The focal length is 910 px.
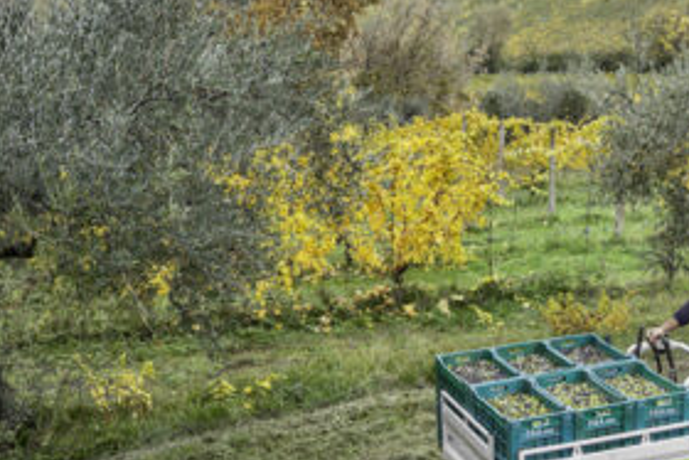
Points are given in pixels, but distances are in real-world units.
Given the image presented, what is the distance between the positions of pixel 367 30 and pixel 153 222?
951 inches

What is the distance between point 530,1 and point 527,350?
71463 mm

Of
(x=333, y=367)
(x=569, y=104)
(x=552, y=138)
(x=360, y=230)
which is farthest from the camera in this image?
(x=569, y=104)

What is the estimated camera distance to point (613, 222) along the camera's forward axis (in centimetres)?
2591

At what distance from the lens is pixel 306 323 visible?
51.6 feet

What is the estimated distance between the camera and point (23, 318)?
14234mm

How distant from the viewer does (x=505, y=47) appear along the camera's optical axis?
60.3 meters

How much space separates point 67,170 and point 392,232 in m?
8.52

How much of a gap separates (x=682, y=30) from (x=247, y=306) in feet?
150

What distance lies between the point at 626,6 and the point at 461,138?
188 feet

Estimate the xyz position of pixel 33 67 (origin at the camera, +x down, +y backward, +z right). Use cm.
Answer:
(-160, -911, -306)

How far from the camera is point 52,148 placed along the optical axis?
8.48 meters

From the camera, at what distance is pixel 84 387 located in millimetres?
11530

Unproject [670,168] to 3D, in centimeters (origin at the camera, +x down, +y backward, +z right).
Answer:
(-104, -1520, 550)

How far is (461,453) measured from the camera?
795cm

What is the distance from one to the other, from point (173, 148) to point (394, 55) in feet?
76.6

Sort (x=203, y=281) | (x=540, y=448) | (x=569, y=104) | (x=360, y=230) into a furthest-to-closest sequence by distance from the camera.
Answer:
(x=569, y=104), (x=360, y=230), (x=203, y=281), (x=540, y=448)

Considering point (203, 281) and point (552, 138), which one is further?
point (552, 138)

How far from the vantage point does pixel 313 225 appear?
42.9 ft

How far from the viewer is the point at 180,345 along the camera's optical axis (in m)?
14.4

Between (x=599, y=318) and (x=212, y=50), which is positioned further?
(x=599, y=318)

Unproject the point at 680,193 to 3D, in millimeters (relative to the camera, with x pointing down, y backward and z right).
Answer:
(-619, -15077, 5620)

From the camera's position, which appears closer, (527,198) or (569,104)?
(527,198)
